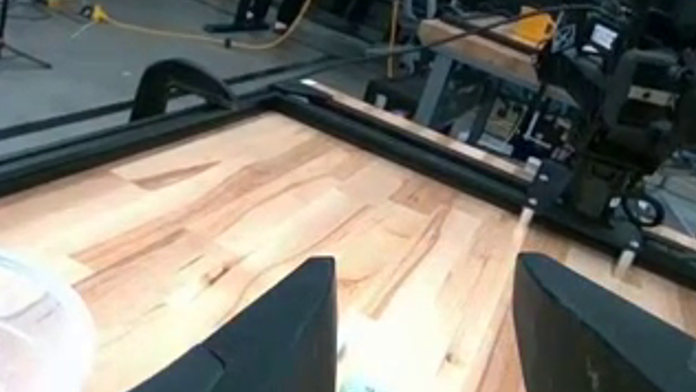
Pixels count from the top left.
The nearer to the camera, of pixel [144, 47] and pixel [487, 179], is pixel [487, 179].
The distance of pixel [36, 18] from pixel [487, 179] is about 152.1 in.
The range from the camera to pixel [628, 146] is 27.6 in.
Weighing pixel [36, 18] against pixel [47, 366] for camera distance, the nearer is pixel [47, 366].
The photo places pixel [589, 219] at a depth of 29.1 in.
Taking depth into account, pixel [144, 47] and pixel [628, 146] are 150.9 in apart.
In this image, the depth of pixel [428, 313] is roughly 19.8 in.
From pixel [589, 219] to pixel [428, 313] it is 12.3 in.
